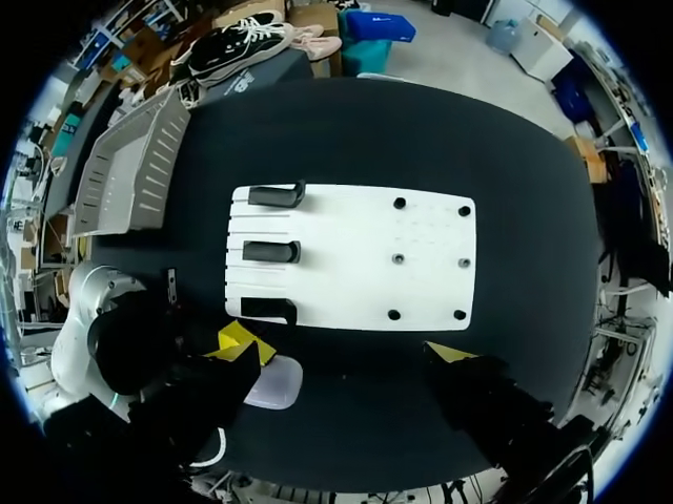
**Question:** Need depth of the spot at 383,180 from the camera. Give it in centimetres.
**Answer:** 24.2 centimetres

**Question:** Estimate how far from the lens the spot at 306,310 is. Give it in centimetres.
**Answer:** 24.1 centimetres

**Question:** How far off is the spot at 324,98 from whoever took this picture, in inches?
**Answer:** 9.7 inches

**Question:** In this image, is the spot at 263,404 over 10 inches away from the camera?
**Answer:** no

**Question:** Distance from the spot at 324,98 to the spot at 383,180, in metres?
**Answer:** 0.154 metres

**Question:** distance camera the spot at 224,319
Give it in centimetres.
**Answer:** 25.3 centimetres

